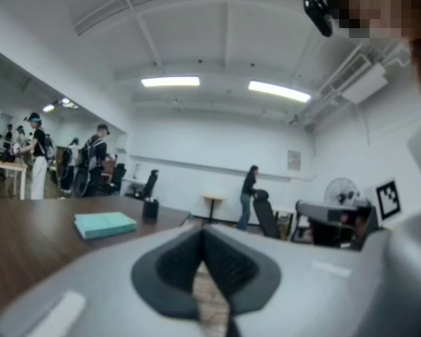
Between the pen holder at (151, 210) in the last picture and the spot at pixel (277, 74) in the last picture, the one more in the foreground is the pen holder at (151, 210) in the last picture.
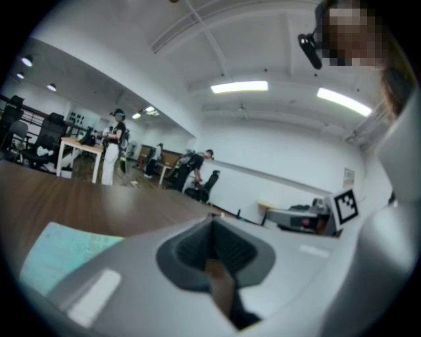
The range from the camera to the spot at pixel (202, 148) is 366cm.
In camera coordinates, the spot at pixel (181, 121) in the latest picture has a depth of 297cm.
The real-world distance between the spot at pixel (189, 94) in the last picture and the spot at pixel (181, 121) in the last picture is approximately 95cm.
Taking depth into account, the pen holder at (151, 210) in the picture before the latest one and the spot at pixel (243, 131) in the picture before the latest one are 332cm apart.
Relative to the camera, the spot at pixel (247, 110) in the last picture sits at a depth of 258cm.
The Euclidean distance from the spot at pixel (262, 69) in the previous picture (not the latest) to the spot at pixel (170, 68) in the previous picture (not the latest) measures 201cm.
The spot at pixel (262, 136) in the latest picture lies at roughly 273cm from the camera.
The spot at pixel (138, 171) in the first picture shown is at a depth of 348cm.
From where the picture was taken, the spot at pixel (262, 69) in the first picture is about 212cm away.
